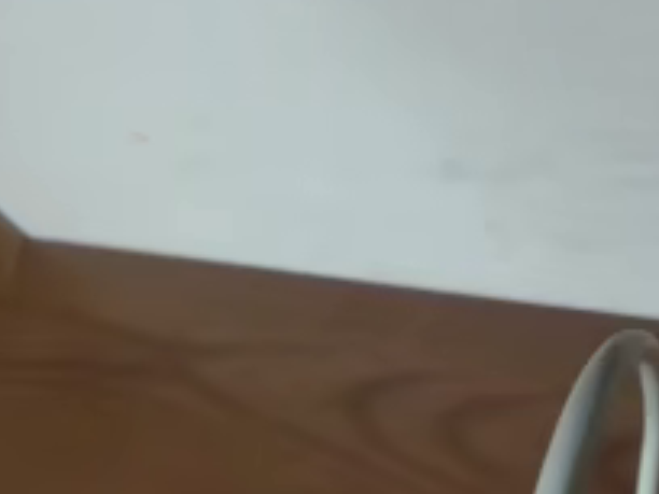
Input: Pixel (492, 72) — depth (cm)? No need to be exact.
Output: Estimated at 55 cm.
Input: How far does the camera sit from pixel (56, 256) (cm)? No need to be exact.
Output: Approximately 113 cm.
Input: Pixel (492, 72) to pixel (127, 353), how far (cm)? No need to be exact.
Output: Best guess: 52 cm.
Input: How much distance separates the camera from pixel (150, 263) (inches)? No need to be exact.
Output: 41 in, roughly.
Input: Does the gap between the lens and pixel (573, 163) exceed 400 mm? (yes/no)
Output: Yes.
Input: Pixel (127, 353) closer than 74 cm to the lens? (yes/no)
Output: No.
